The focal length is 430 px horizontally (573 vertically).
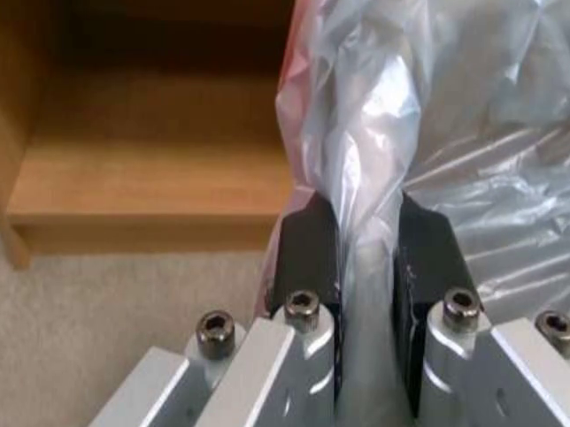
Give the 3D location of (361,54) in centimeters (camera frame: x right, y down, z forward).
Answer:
(2.2, -3.4, 12.0)

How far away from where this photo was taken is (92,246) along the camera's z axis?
0.505m

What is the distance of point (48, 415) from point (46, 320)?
0.081 metres

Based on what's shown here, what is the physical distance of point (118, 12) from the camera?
25.00 inches

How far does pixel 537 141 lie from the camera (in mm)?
166

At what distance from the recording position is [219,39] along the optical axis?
25.32 inches

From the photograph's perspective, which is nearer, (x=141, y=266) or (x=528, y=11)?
(x=528, y=11)

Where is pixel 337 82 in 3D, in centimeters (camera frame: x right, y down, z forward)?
(1.5, -2.8, 12.2)

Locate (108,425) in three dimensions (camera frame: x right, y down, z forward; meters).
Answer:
(-0.030, 0.027, 0.075)

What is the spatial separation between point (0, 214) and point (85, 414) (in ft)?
0.563

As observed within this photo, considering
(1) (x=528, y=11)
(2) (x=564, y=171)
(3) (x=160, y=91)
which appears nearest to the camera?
(1) (x=528, y=11)

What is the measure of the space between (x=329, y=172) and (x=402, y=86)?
0.027 meters

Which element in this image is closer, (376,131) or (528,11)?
(376,131)

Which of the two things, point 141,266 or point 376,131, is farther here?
point 141,266

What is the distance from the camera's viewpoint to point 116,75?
0.574 meters

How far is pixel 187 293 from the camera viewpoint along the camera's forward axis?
50.3 cm

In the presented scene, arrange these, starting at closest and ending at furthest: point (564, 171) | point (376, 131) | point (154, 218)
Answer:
point (376, 131) → point (564, 171) → point (154, 218)

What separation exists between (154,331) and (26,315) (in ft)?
0.434

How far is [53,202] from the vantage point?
463mm

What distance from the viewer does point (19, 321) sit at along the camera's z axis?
46.9 centimetres

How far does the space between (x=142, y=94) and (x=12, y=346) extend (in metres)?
0.258

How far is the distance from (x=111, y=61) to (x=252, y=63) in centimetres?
18.8

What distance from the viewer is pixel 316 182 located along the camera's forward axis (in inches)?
5.06
